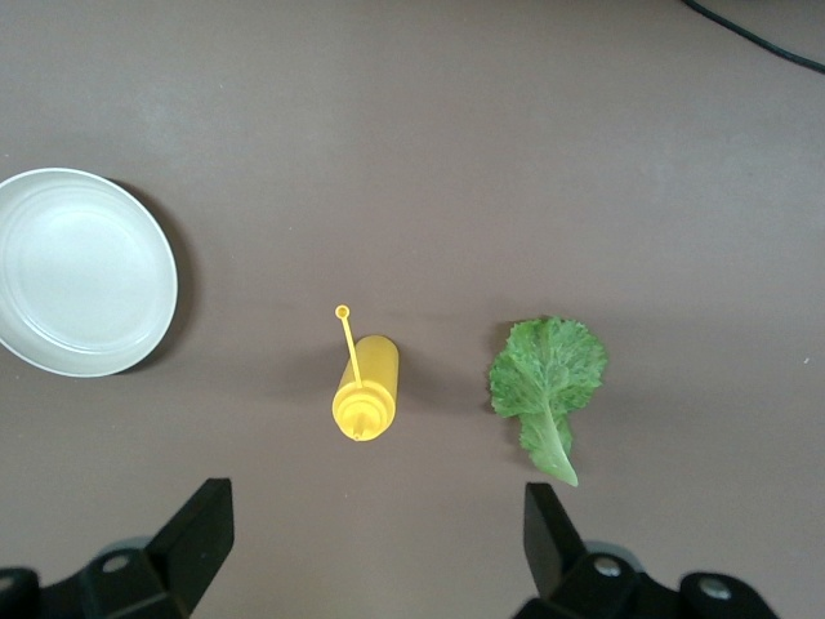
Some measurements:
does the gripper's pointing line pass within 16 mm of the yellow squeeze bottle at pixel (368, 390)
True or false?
false
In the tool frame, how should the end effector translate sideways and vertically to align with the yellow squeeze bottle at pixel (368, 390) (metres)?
The sideways and vertical offset from the gripper's axis to the yellow squeeze bottle at pixel (368, 390) is 0.023 m to the left and 0.023 m down.
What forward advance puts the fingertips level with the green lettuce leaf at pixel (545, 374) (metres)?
The gripper's remaining advance to be level with the green lettuce leaf at pixel (545, 374) is 0.332 m.
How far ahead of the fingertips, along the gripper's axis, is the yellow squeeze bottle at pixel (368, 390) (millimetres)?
Along the gripper's pointing direction, the yellow squeeze bottle at pixel (368, 390) lies ahead of the fingertips by 208 mm.
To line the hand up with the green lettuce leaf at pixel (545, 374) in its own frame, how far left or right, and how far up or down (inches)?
To center the green lettuce leaf at pixel (545, 374) on the tool axis, the gripper moves 5.7 in to the right and 1.6 in down.
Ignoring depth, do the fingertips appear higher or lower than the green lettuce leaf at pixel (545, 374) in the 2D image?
In the 2D image, the fingertips appear lower than the green lettuce leaf at pixel (545, 374).
